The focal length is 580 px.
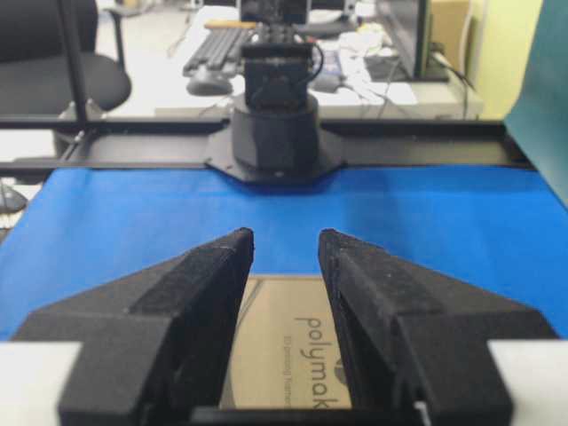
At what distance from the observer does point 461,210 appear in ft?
2.041

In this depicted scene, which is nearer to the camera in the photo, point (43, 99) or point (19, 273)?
point (19, 273)

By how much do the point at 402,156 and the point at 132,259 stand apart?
36.7cm

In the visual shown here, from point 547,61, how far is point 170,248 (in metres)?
0.465

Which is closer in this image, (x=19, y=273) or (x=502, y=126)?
(x=19, y=273)

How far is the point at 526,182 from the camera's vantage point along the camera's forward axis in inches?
26.61

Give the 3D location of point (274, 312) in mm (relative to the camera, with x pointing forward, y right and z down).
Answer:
(456, -5, 72)

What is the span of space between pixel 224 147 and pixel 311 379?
1.320ft

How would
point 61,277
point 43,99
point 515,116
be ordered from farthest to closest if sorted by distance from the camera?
point 43,99 → point 515,116 → point 61,277

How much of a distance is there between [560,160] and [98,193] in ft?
1.698

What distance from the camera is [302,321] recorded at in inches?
17.59

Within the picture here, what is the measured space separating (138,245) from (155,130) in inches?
10.99

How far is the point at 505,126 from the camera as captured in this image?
778 millimetres

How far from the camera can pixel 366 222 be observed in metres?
0.602

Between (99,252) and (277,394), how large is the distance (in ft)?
0.847

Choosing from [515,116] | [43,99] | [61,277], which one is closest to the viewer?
[61,277]

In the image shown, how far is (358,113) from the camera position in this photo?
3.332 feet

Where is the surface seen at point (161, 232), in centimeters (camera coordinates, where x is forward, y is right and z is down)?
(58.6, -12.1, 1.1)

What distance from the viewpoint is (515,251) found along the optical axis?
0.555 m

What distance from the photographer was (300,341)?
0.428 metres

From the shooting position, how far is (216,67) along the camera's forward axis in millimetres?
1152

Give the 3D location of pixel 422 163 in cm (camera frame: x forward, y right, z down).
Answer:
(71.6, 17.6, -7.1)

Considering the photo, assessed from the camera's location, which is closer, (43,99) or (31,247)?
(31,247)
